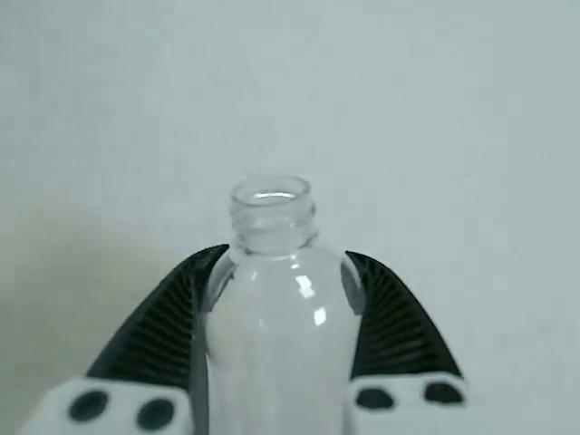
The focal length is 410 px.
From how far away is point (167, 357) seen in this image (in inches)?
3.56

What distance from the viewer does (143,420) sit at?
0.244ft

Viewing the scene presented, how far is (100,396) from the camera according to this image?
0.078 meters

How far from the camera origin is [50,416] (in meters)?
0.071

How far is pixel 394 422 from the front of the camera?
0.073m

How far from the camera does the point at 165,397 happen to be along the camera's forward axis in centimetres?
7.7

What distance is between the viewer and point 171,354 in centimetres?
9.2

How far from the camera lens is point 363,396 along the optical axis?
0.258ft

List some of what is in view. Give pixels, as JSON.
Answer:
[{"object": "clear bottle", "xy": [276, 317]}]
